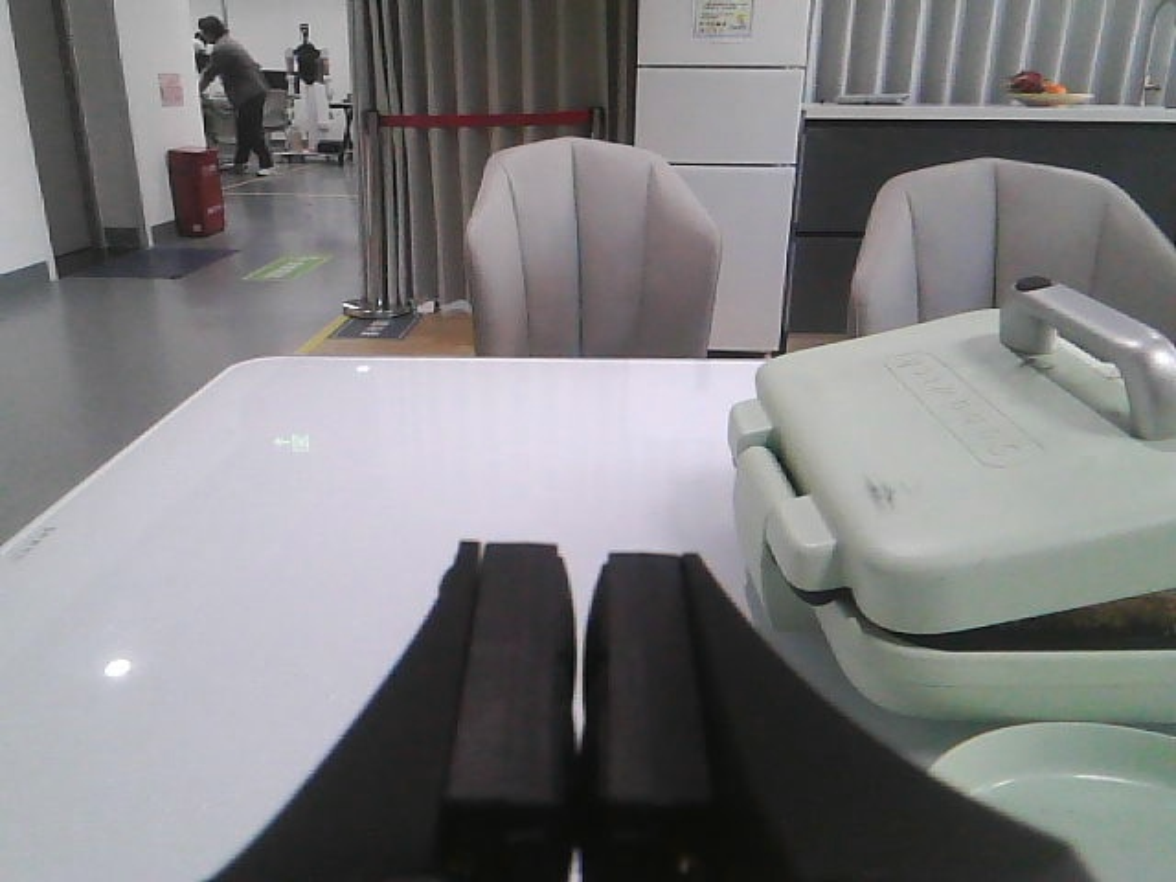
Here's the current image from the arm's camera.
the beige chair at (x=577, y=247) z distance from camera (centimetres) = 176.9
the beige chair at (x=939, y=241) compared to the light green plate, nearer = light green plate
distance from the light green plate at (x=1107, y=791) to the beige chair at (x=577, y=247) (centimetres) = 150.5
